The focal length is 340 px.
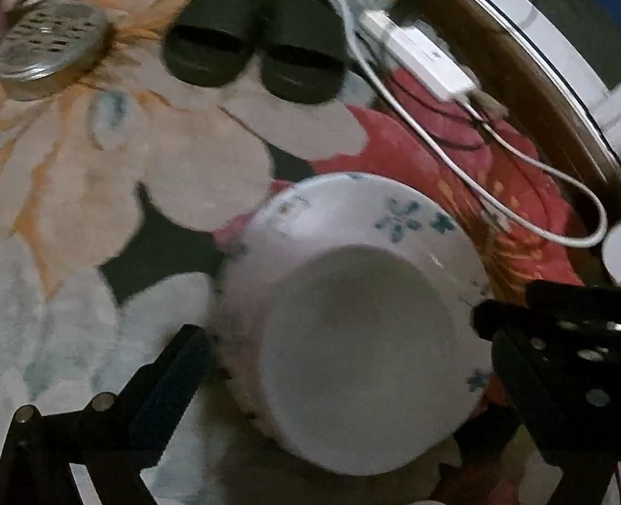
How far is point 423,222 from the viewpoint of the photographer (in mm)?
241

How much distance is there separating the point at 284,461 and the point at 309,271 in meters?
0.142

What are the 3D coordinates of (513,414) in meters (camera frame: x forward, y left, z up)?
(0.250, -0.184, -0.157)

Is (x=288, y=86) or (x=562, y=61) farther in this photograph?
(x=562, y=61)

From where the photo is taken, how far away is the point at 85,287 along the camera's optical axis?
0.640ft

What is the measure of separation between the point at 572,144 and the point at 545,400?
1.778 feet

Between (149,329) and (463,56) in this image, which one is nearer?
(149,329)

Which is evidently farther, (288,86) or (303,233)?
(288,86)

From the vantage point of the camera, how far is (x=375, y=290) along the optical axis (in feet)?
0.507

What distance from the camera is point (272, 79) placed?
0.293m

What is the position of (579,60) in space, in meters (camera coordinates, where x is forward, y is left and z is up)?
(0.352, -0.428, 0.310)

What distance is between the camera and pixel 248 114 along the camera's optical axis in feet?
0.948

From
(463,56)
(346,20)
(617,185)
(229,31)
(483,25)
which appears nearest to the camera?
(229,31)

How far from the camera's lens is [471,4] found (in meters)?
0.443

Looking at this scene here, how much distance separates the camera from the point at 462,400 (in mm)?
189

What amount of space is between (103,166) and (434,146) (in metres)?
0.331

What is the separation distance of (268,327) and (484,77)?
590 mm

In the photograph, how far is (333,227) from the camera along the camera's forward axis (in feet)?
0.764

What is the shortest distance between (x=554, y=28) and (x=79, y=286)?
0.703m

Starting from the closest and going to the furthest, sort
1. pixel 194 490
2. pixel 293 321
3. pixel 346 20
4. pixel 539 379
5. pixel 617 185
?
pixel 539 379
pixel 293 321
pixel 194 490
pixel 346 20
pixel 617 185

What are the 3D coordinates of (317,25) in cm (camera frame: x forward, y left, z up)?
(30.3, -0.1, 24.1)

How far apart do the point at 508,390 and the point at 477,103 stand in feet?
1.583

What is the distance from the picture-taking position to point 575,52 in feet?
1.154
